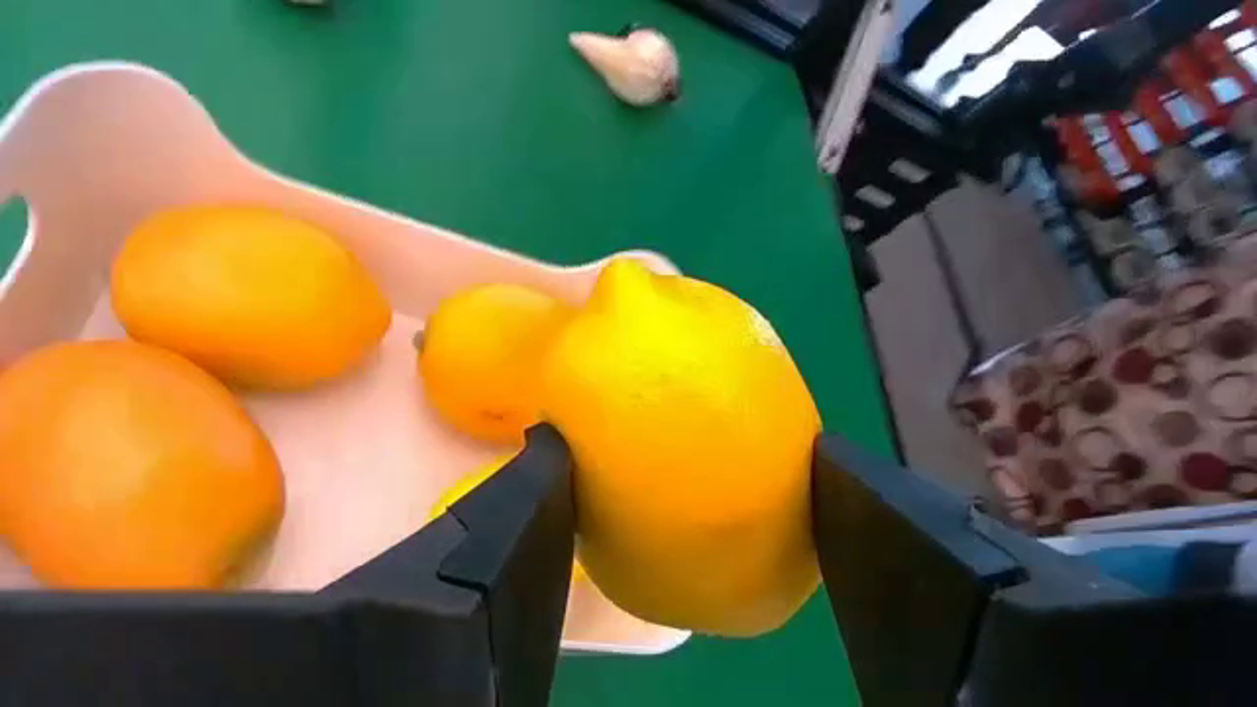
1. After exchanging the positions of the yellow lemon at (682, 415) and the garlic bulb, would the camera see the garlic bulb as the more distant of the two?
no
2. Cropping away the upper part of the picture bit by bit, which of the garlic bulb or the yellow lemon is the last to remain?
the yellow lemon
